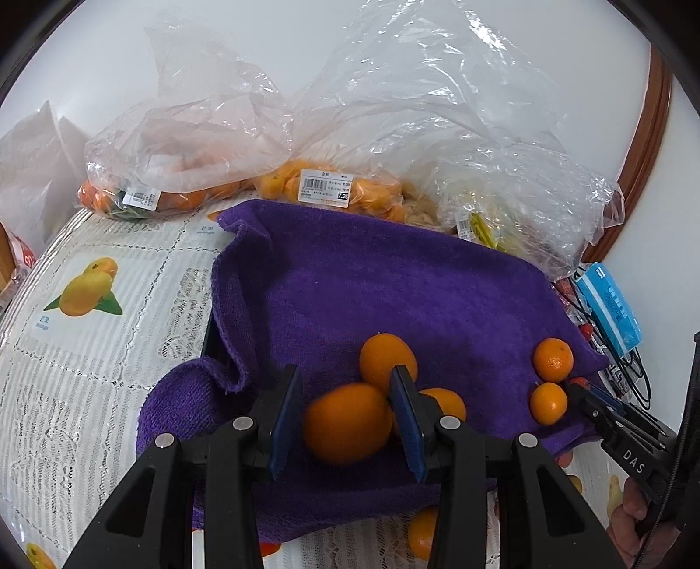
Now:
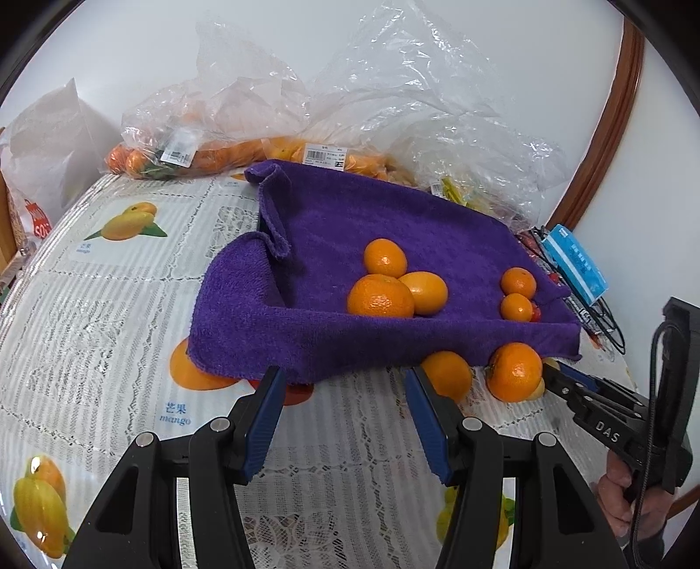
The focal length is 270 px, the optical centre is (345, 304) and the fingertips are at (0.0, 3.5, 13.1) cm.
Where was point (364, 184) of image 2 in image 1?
[371, 228]
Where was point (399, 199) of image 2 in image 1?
[416, 247]
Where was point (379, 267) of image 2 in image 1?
[377, 378]
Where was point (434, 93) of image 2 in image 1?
[472, 109]
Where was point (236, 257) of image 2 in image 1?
[171, 401]
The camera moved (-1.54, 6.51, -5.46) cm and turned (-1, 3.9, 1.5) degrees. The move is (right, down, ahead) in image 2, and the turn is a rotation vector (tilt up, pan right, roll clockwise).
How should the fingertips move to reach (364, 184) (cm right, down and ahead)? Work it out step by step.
In image 1: (371, 228)
Lens distortion: too large to triangulate
Depth by eye ~ 27.9 cm
Right of the camera ~ 2.1 cm
Down from the camera ~ -13.4 cm
Offset = (right, down, depth) - fingertips = (2.1, -13.4, 27.9) - (0.0, 3.5, 13.1) = (2.1, -16.9, 14.8) cm
Between the fingers? no
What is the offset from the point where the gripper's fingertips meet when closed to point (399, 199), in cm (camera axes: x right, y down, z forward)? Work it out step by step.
In image 1: (416, 247)
Lens distortion: too large to triangulate
Depth by eye ~ 29.8 cm
Right of the camera ~ 6.3 cm
Down from the camera ~ -12.4 cm
Offset = (right, down, depth) - fingertips = (6.3, -12.4, 29.8) - (0.0, 3.5, 13.1) = (6.3, -15.9, 16.7) cm
Between the fingers? no
